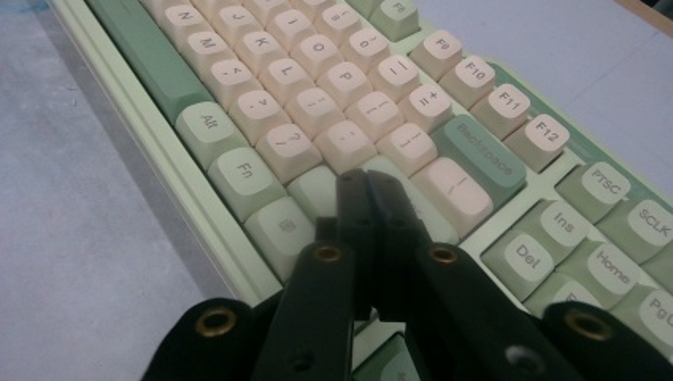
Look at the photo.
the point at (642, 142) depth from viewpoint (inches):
8
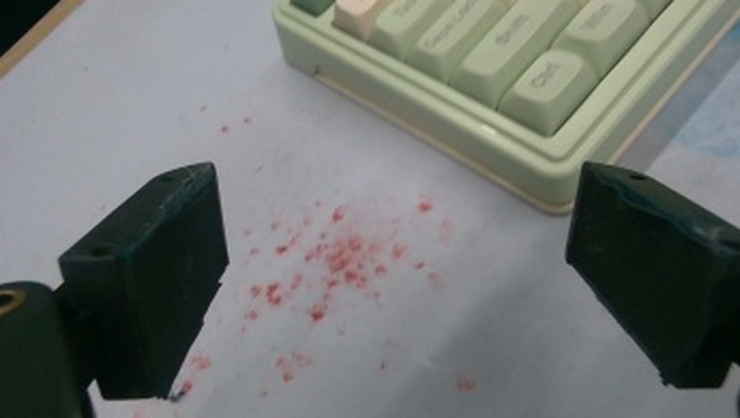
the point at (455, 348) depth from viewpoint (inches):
5
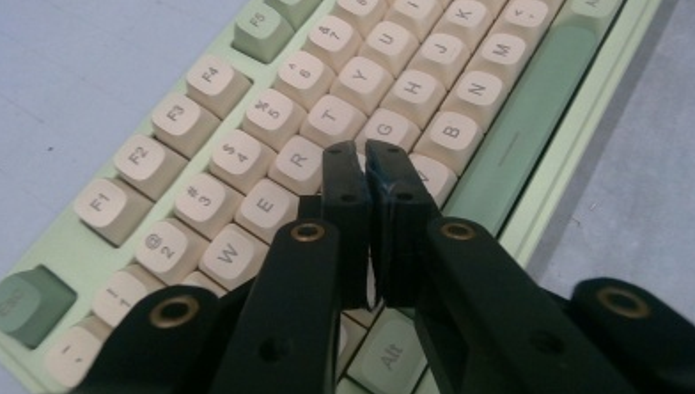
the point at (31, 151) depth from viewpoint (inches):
7
